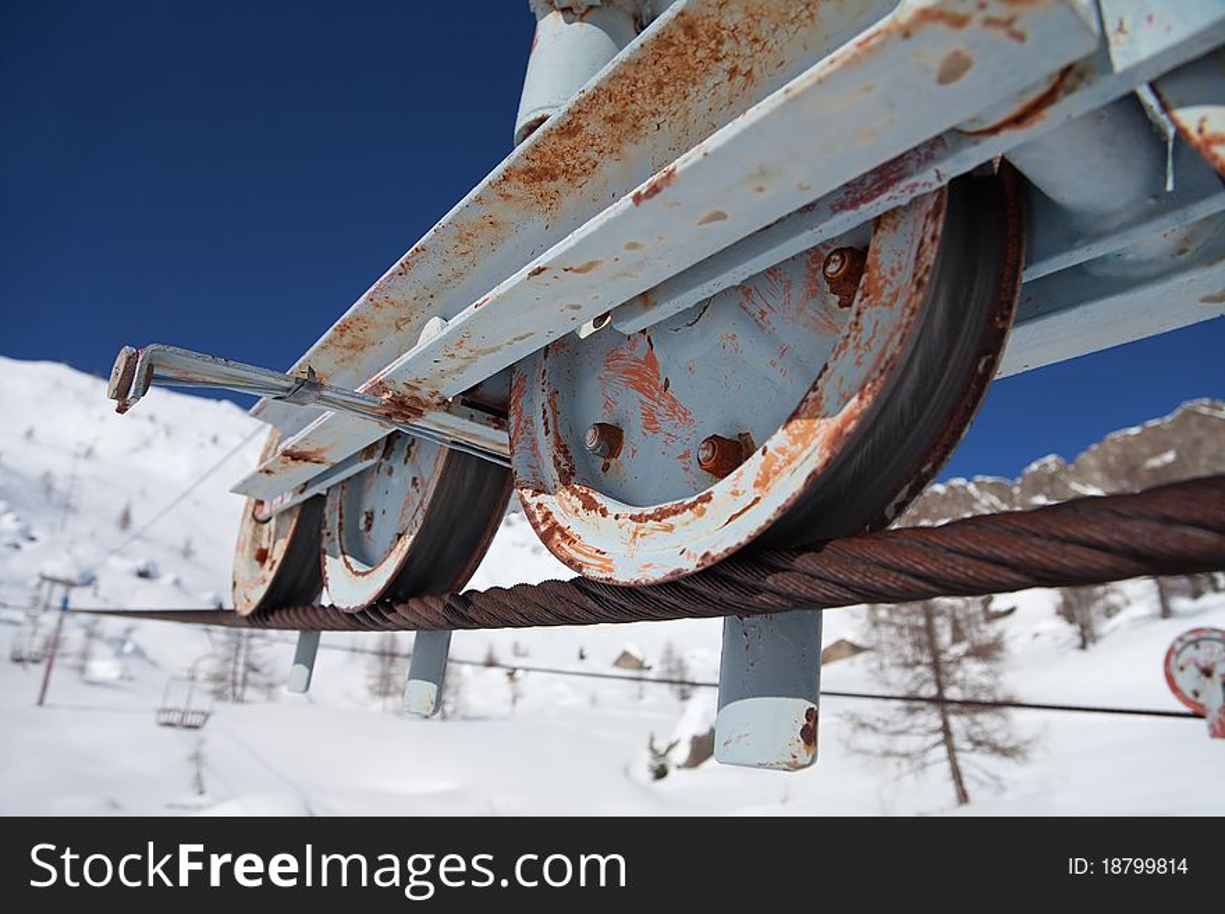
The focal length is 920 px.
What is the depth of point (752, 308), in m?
0.754
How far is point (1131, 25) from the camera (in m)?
0.462
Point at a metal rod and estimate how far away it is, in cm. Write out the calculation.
Location: (308, 394)
Edges: (116, 361), (506, 436)
Apparent span = sqrt((506 - 116)**2 + (436 - 361)**2) = 397 px
Actual span ~ 38.5 cm
Distance = focal length * actual span / apparent span = 920 * 38.5 / 397 = 89.2 cm
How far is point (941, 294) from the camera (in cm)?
60.1
